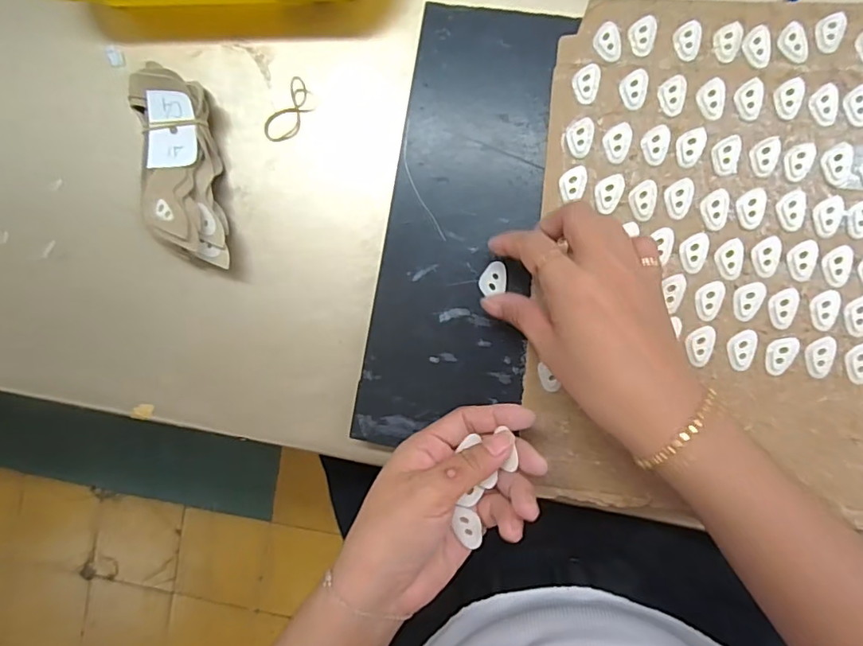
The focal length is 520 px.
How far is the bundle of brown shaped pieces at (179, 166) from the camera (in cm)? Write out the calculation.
Edge pixels: (169, 69), (192, 256)
Real size ≈ 13.7 cm
Apparent size = √((192 - 169)² + (256 - 69)²) = 188 px
Depth = focal length × real size / apparent size = 520 × 13.7 / 188 = 37.9 cm
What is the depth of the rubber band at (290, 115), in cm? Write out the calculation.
Edge pixels: (304, 81), (269, 140)
Real size ≈ 5.1 cm
Apparent size = √((304 - 269)² + (140 - 81)²) = 69 px
Depth = focal length × real size / apparent size = 520 × 5.1 / 69 = 38.4 cm
